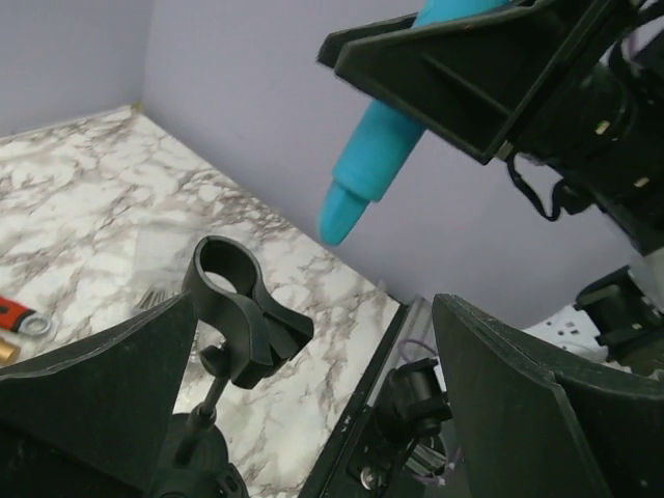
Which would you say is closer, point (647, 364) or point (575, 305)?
point (647, 364)

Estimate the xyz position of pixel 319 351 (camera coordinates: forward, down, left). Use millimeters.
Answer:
(657, 157, 25)

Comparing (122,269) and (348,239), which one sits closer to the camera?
(122,269)

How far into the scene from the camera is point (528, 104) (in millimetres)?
193

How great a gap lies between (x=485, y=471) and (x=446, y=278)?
72.9cm

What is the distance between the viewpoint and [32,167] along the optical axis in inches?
25.74

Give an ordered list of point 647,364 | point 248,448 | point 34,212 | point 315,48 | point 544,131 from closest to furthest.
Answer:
point 544,131, point 647,364, point 248,448, point 34,212, point 315,48

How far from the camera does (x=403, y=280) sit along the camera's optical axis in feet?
2.785

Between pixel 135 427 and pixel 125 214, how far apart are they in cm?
65.5

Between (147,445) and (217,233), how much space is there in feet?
2.134

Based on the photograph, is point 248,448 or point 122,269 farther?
point 122,269

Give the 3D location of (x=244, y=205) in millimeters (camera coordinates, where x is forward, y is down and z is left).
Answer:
(814, -96, 181)

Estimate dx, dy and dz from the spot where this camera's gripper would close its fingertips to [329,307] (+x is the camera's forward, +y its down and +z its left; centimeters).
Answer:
(58.1, 7.7, 0.3)

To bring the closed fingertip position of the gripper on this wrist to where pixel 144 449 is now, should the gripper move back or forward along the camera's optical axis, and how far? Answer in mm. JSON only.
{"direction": "back", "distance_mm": 43}

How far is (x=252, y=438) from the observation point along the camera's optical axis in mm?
521

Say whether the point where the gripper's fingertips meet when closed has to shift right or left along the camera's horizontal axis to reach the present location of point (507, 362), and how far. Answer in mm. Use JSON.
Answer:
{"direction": "right", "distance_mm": 44}

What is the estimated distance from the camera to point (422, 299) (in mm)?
850

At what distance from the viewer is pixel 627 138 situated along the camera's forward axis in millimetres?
226

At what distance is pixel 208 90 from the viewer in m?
0.818

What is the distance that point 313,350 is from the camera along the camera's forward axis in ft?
2.146

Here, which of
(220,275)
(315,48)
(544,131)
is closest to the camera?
(544,131)

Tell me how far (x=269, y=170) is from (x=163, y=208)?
0.232 meters

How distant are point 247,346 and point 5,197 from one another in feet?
1.897

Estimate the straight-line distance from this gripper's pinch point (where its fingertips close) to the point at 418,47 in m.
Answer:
0.121

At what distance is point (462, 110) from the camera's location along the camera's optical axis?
190 millimetres

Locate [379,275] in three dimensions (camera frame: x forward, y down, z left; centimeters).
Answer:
(86.6, 4.6, -9.4)

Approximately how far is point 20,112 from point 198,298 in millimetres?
662
